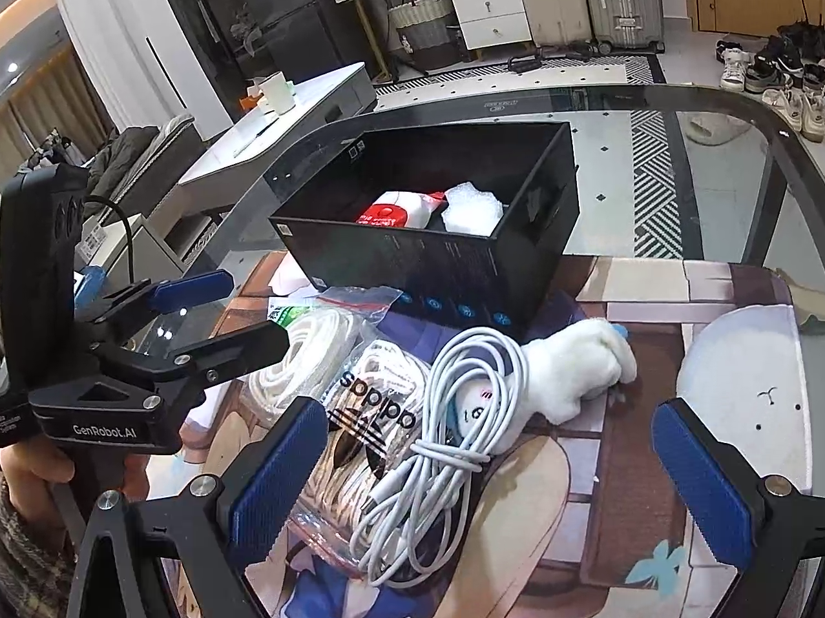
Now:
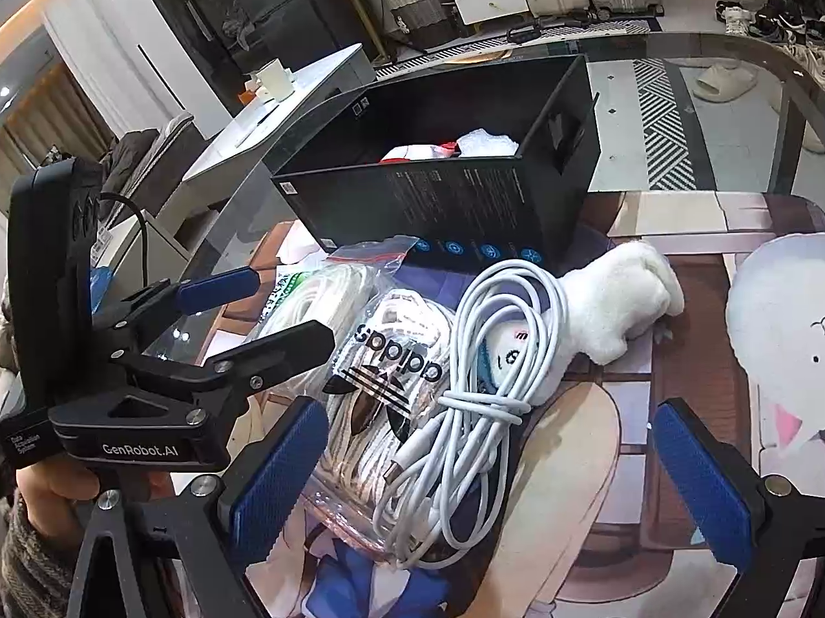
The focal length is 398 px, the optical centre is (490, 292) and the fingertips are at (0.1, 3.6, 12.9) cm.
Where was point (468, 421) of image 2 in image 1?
[436, 466]
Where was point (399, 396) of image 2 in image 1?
[377, 437]
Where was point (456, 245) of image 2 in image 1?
[436, 302]
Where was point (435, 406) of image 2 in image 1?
[408, 450]
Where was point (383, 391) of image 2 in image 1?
[363, 432]
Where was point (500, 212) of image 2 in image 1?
[476, 280]
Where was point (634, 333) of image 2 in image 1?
[588, 397]
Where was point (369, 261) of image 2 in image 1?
[356, 309]
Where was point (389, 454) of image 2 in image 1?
[365, 488]
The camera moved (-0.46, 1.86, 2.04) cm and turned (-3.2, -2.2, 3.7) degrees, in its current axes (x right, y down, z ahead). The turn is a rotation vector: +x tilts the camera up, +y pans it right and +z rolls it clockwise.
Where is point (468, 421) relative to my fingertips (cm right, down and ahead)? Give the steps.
Match in image 1: (436, 466)
Lens distortion: too large to triangulate
Estimated depth ~ 13.3 cm
Right of the camera ~ -0.8 cm
Down from the camera ~ 4.5 cm
From the fingertips = (right, down, depth) - fingertips = (-0.8, 4.5, 13.3) - (0.1, 3.6, 12.9) = (-0.9, 0.9, 0.4) cm
Between the fingers? yes
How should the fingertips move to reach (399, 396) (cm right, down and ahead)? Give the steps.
Match in image 1: (377, 437)
Lens distortion: too large to triangulate
Estimated depth ~ 15.7 cm
Right of the camera ~ -3.8 cm
Down from the camera ~ 4.3 cm
From the fingertips = (right, down, depth) - fingertips = (-3.8, 4.3, 15.7) - (0.1, 3.6, 12.9) = (-3.9, 0.7, 2.8) cm
Between the fingers? no
